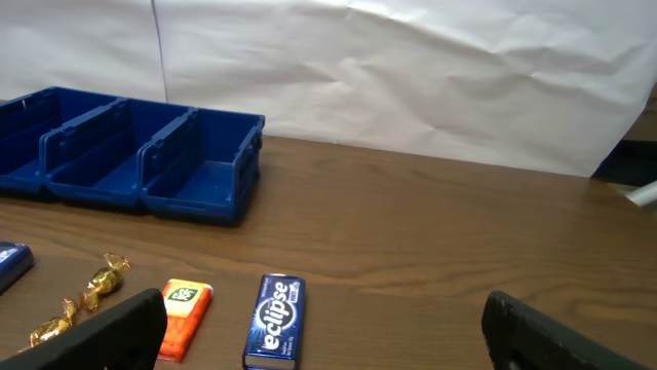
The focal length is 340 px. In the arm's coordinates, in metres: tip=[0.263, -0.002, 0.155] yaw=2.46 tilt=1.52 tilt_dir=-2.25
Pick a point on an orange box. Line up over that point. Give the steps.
Orange box: pixel (183, 308)
Spot straight below the gripper: below the picture
Gap right in the picture ~ -0.040 m
Gap up in the picture ~ -0.008 m (measured in the arm's xy plane; from this camera angle, the point appears above the landing spot)
Picture right, in the arm's axes = (cos(yaw), sin(yaw)) = (cos(2.46), sin(2.46)) = (-0.777, 0.630)
Picture up, in the arm's axes = (-sin(yaw), cos(yaw)) = (-0.630, -0.777)
Move = gap right * picture right + gap up * picture up = -0.040 * (-0.777, 0.630) + (-0.008) * (-0.630, -0.777) = (0.036, -0.019) m
New position = tip + move = (0.263, -0.002) + (0.036, -0.019) = (0.299, -0.021) m
Distance to move = sqrt(0.036**2 + (-0.019)**2) = 0.041 m
Lined up to begin with (within 0.02 m)? 0.041 >= 0.02, so no
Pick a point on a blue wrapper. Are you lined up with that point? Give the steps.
Blue wrapper: pixel (274, 333)
Spot straight below the gripper: below the picture
Gap right in the picture ~ -0.023 m
Gap up in the picture ~ 0.084 m
Picture right, in the arm's axes = (cos(yaw), sin(yaw)) = (cos(2.46), sin(2.46)) = (-0.777, 0.630)
Picture up, in the arm's axes = (-sin(yaw), cos(yaw)) = (-0.630, -0.777)
Move = gap right * picture right + gap up * picture up = -0.023 * (-0.777, 0.630) + 0.084 * (-0.630, -0.777) = (-0.035, -0.080) m
New position = tip + move = (0.263, -0.002) + (-0.035, -0.080) = (0.228, -0.082) m
Distance to move = sqrt((-0.035)**2 + (-0.080)**2) = 0.087 m
Lined up (within 0.02 m)? 0.087 >= 0.02, so no
